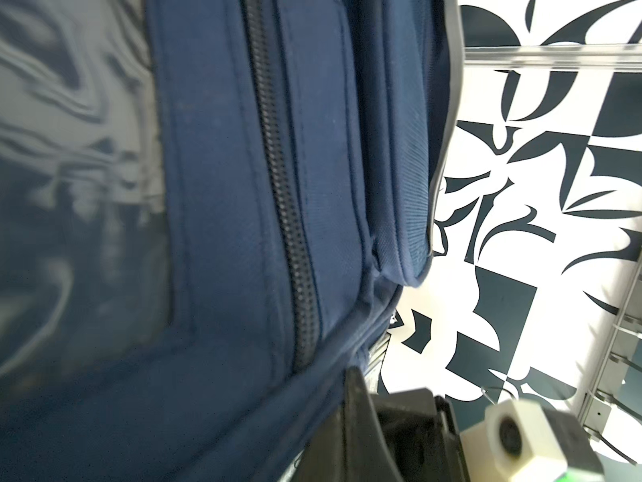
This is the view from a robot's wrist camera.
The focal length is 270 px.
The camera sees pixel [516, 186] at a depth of 61 cm.
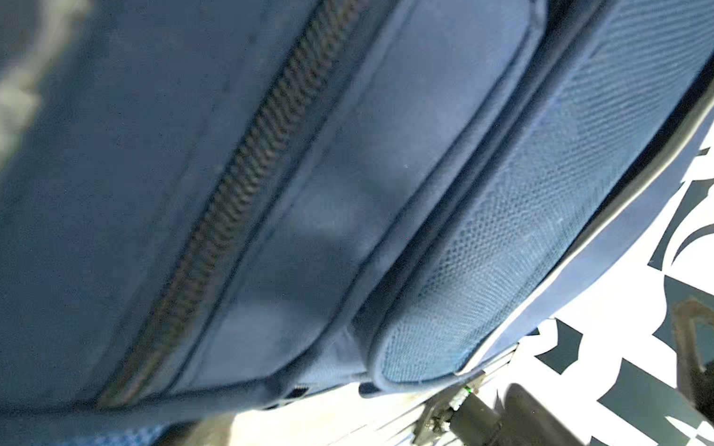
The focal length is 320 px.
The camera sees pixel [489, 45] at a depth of 6 cm.
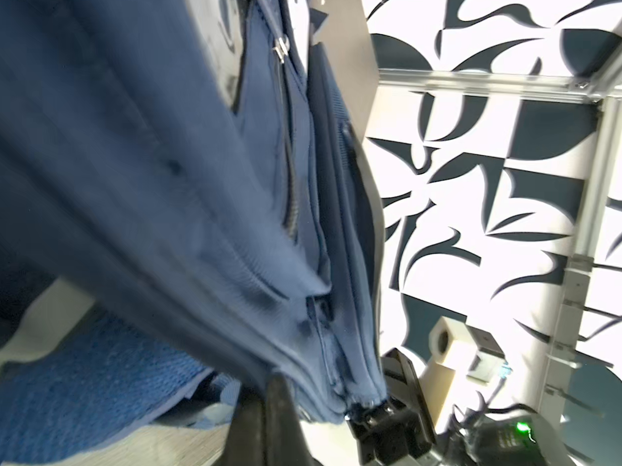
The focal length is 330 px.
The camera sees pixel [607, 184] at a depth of 72 cm.
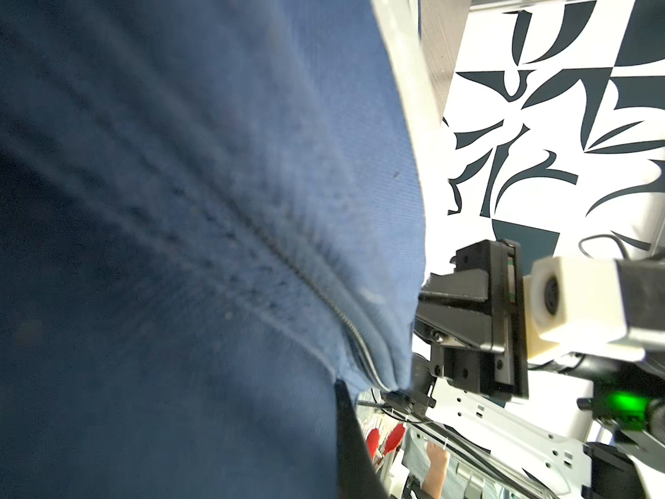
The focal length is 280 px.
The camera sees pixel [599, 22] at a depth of 60 cm.
